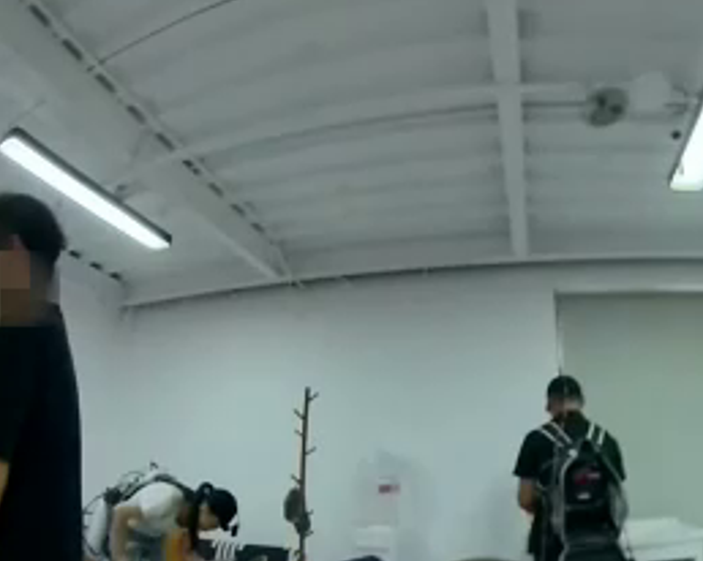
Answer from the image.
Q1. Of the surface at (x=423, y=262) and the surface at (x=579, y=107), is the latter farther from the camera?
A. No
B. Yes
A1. A

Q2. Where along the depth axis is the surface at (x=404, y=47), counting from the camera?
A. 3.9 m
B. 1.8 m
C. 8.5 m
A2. B

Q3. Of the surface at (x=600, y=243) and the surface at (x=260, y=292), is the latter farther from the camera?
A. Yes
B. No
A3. A

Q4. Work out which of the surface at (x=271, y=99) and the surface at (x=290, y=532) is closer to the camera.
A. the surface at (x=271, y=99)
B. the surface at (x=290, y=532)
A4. A

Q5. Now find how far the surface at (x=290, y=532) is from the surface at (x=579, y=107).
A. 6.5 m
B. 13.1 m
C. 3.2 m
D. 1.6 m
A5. C

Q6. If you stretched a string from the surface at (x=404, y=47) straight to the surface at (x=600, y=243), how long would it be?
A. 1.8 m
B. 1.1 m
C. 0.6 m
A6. A

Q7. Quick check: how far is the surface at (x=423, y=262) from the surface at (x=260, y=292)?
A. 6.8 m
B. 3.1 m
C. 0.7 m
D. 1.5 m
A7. D

